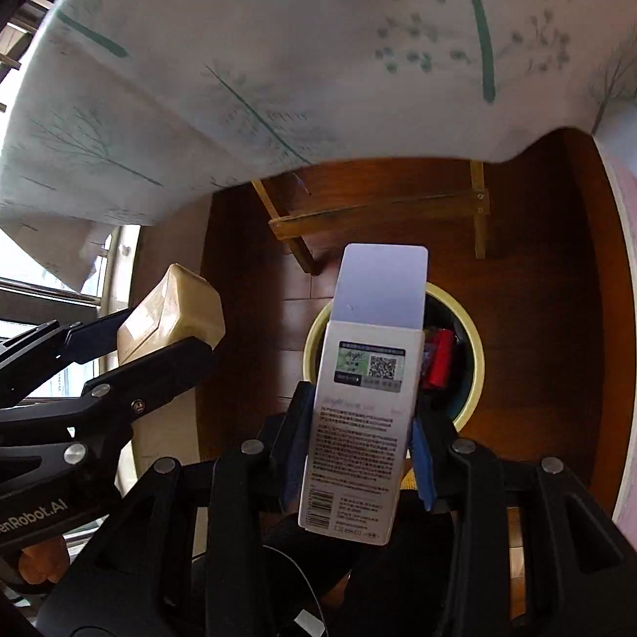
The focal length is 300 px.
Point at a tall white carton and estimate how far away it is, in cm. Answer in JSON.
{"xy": [358, 417], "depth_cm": 9.3}
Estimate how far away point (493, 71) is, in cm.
8.1
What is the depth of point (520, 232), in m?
0.54
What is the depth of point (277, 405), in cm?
67.2
